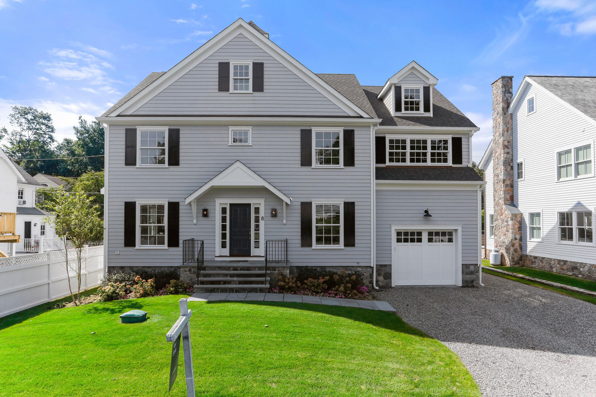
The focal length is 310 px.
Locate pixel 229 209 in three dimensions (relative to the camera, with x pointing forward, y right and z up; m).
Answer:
(11.70, -2.59, -0.41)

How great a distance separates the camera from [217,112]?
38.7ft

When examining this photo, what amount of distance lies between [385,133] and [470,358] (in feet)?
29.2

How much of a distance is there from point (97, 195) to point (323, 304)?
3492 centimetres

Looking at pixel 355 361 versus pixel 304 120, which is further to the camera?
pixel 304 120

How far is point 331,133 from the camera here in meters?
11.9

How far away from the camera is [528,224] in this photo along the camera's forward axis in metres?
16.6

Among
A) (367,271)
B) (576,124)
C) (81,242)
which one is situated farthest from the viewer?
(576,124)

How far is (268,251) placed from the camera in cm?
1160

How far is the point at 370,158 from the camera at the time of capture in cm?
1178

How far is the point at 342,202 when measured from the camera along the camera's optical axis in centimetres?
1172

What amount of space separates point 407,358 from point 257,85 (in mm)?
10213

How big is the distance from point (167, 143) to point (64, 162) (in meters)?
53.1

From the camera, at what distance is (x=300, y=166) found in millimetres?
11766

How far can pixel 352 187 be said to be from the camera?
463 inches

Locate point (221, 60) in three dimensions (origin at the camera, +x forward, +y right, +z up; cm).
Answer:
(1189, -292, 528)

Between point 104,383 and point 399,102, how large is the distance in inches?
532

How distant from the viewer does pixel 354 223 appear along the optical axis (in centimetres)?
1165

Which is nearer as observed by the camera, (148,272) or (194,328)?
(194,328)

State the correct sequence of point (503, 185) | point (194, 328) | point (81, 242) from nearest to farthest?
point (194, 328)
point (81, 242)
point (503, 185)

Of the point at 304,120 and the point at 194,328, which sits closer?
the point at 194,328

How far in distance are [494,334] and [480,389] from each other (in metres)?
3.10

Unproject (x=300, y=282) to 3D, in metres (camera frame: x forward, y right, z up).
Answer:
(11.12, 0.08, -3.00)
